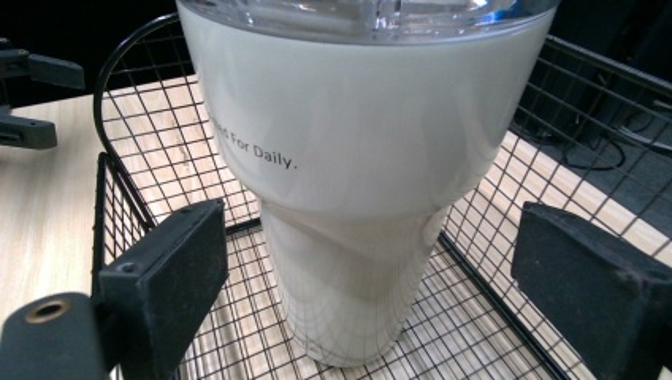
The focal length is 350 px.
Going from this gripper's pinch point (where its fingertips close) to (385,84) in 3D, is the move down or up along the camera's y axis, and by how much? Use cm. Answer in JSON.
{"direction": "up", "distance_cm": 2.7}

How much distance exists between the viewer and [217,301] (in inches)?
9.27

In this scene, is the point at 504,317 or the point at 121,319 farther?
the point at 504,317

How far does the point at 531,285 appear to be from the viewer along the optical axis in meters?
0.086

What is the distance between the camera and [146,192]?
0.313 m

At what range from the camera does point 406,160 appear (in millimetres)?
78

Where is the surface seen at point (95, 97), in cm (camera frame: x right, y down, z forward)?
(-12.1, -4.7, 17.2)

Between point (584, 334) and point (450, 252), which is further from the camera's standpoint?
point (450, 252)

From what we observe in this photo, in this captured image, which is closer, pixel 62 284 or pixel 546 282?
pixel 546 282

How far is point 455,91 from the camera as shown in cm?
6.9

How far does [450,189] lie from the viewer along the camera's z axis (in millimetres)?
90

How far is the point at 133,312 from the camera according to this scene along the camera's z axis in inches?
2.37

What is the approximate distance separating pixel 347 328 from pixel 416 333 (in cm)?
8.4

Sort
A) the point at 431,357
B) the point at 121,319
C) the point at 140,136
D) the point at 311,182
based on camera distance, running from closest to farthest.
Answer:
1. the point at 121,319
2. the point at 311,182
3. the point at 431,357
4. the point at 140,136

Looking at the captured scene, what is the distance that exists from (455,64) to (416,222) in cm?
5.3

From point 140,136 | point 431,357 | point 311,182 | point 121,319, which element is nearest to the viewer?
point 121,319

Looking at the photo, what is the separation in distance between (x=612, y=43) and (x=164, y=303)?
5.345 feet

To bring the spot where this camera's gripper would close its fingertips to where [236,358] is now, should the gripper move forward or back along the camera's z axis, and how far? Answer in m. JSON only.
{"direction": "forward", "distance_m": 0.096}

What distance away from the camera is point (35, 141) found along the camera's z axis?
264 mm

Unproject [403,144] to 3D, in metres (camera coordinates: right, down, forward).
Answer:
(0.015, -0.010, 0.075)

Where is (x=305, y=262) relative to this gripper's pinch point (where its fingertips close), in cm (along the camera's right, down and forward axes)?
(-2.0, 2.0, 1.4)

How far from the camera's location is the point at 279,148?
80mm

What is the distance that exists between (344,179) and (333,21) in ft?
0.113

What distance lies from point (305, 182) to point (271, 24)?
0.036 m

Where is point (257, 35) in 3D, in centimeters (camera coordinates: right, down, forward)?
(-1.5, -2.9, 6.5)

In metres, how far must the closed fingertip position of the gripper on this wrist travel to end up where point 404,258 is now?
0.027
